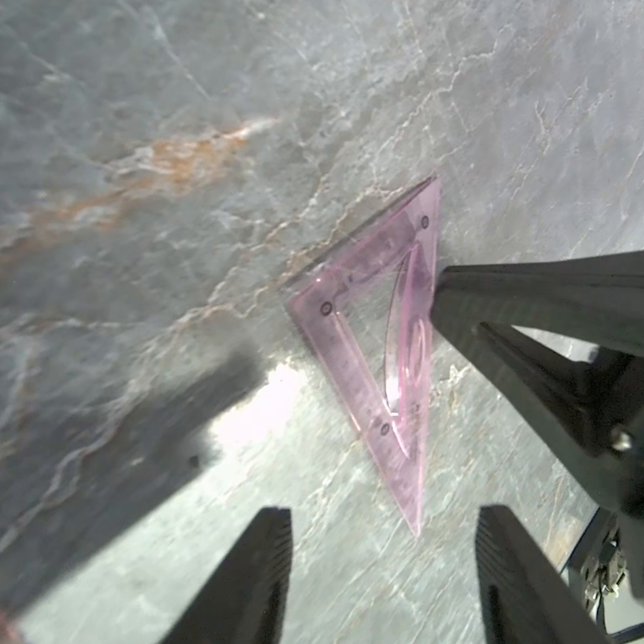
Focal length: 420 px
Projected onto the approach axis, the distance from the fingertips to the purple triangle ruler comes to 7 cm.
